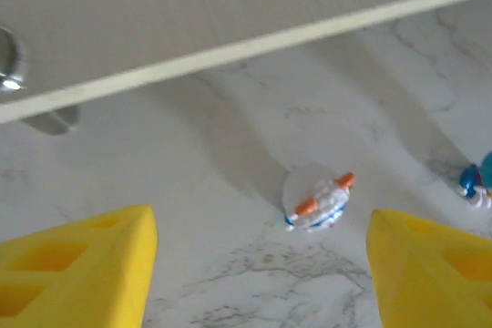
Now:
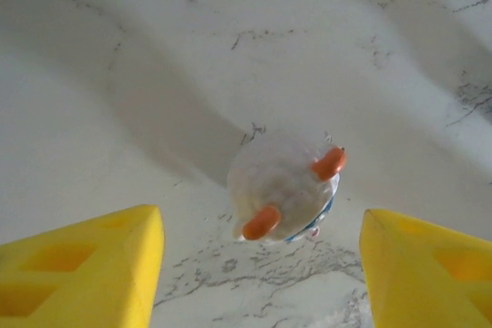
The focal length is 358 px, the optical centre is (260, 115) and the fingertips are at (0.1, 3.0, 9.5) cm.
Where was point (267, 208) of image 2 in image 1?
[309, 198]
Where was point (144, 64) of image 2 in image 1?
[230, 119]
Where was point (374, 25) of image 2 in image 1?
[375, 114]
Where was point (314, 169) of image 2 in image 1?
[337, 181]
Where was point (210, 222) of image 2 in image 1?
[259, 226]
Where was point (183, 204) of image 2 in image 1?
[242, 211]
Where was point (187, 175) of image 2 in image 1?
[247, 193]
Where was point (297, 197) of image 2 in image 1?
[327, 195]
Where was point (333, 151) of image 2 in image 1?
[348, 174]
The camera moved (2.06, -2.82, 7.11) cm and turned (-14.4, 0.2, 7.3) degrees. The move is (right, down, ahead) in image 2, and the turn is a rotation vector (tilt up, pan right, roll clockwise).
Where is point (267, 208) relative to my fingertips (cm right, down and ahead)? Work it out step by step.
Match in image 1: (309, 198)
Lens distortion: small
Corrected for the turn = (309, 198) rotated by (14.4, -0.2, -7.3) degrees = (311, 100)
Shift in y = 100 - 208 = -108 px
Pixels from centre = 100 - 115 = -15 px
Depth = (focal length * move down - pixels from centre * move ahead) / shift = (358 * (-2.82) - (-15) * 7.11) / (-108) = (-1009.56 - (-106.65)) / (-108) = -902.91 / (-108) = 8.4 cm
Right of the camera = (x - centre x) * depth / focal length = (267 - 260) * 8.4 / 358 = 0.2 cm
Down from the camera = (y - centre y) * depth / focal length = (208 - 115) * 8.4 / 358 = 2.2 cm
Offset = (right, down, depth) - fingertips = (0.2, 2.2, 8.4) - (0.1, 3.0, 9.5) = (0.1, -0.8, -1.1) cm
If I closed now, would that point be between the fingertips? maybe
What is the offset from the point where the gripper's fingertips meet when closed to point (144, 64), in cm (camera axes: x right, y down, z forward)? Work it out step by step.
Match in image 1: (230, 119)
Lens distortion: small
Corrected for the turn = (230, 119) rotated by (14.4, -0.2, -7.3) degrees = (223, 32)
Shift in x = 223 - 144 = 79 px
Pixels from centre = 223 - 260 = -37 px
Depth = (focal length * move right - pixels from centre * move ahead) / shift = (358 * 2.06 - (-37) * 7.11) / 79 = (737.48 - (-263.07)) / 79 = 1000.55 / 79 = 12.7 cm
Right of the camera = (x - centre x) * depth / focal length = (144 - 260) * 12.7 / 358 = -4.1 cm
Down from the camera = (y - centre y) * depth / focal length = (64 - 115) * 12.7 / 358 = -1.8 cm
Offset = (right, down, depth) - fingertips = (-4.1, -1.8, 12.7) - (0.1, 3.0, 9.5) = (-4.2, -4.8, 3.2) cm
If I closed now, would that point be between the fingertips? no
